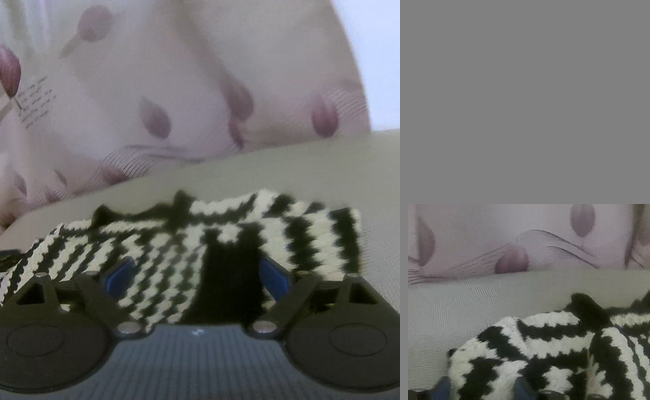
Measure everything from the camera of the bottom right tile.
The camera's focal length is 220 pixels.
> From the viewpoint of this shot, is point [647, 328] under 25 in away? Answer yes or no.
Yes.
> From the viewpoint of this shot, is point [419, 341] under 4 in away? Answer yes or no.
No.
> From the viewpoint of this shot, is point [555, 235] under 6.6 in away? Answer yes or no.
No.
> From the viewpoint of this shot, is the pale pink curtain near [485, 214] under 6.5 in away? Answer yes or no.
No.
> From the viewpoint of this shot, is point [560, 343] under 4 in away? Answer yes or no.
No.
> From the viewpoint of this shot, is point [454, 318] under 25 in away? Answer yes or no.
Yes.
